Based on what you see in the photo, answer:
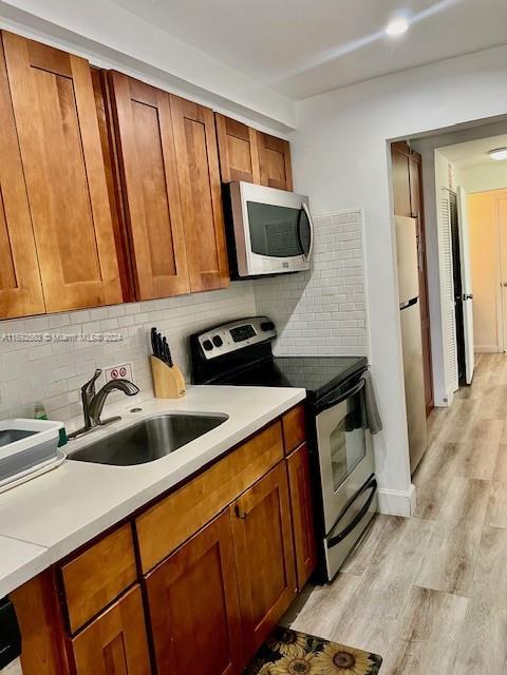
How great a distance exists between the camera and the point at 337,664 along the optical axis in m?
1.82

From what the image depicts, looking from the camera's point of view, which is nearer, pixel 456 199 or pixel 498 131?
pixel 498 131

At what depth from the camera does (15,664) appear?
99 cm

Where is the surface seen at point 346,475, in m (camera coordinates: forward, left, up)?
(2.45, -0.45, -0.66)

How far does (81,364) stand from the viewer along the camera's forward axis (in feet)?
6.32

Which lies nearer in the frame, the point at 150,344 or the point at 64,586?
the point at 64,586

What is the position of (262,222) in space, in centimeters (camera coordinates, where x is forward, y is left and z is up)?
(233, -4, 53)

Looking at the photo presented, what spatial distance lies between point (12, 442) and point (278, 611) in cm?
118

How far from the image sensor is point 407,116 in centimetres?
248

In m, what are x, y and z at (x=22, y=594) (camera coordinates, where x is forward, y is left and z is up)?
(1.03, 0.47, -0.52)

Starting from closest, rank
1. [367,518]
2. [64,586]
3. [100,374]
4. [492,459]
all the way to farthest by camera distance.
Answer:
1. [64,586]
2. [100,374]
3. [367,518]
4. [492,459]

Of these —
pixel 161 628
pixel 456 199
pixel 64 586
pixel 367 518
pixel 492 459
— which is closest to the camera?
pixel 64 586

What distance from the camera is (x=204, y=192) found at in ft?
6.89

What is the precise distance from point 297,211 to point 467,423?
258 centimetres

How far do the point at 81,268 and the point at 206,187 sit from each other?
2.52ft

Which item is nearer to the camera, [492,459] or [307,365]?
[307,365]

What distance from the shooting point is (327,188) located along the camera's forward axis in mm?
2732

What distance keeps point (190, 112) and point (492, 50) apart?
4.52 feet

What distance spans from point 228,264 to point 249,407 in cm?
69

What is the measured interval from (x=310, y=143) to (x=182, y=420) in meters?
1.67

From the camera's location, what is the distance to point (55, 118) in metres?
1.47

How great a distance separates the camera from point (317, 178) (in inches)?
108

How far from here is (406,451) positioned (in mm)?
2799
